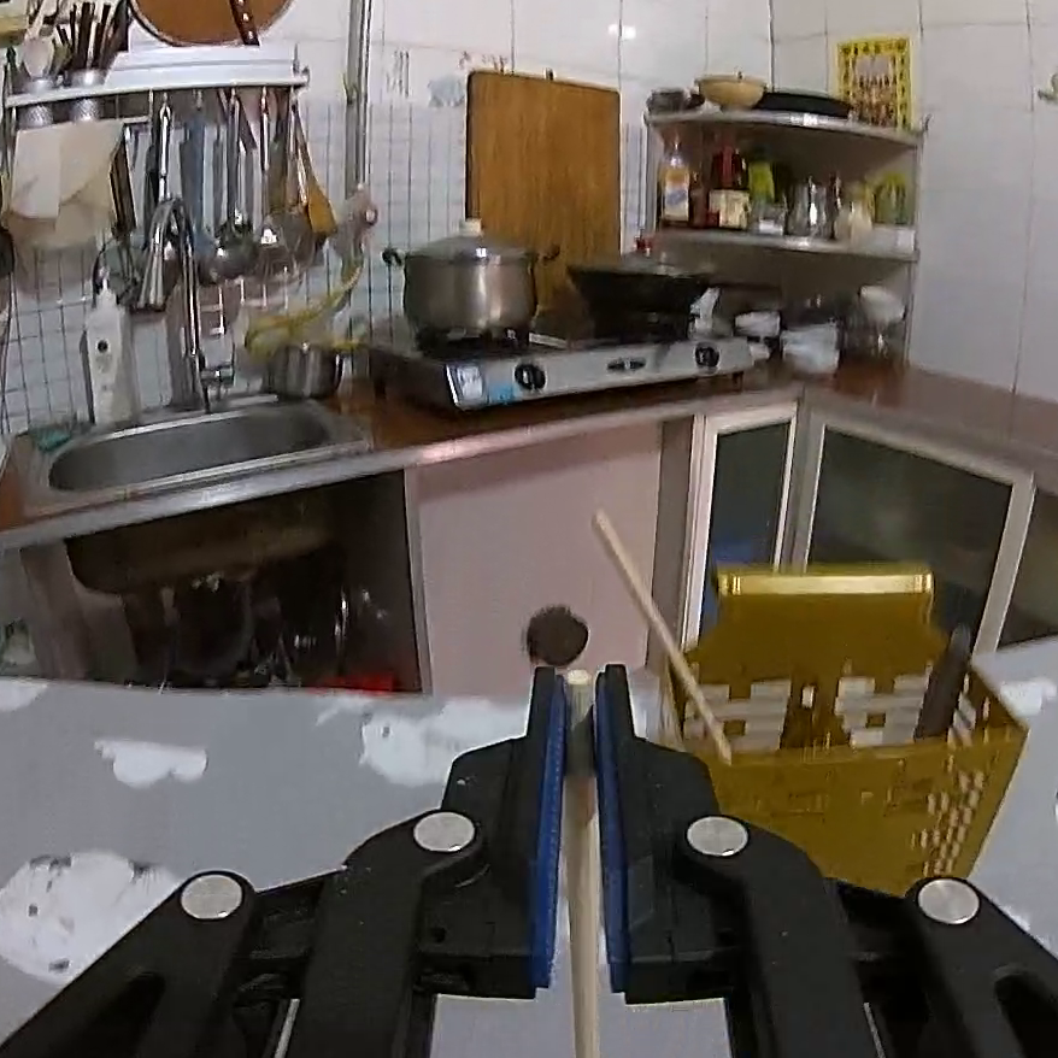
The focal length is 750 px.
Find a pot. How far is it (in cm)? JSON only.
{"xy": [472, 286], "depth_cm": 124.7}
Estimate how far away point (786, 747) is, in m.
0.346
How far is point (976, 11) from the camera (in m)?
1.449
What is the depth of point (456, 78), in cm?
147.8
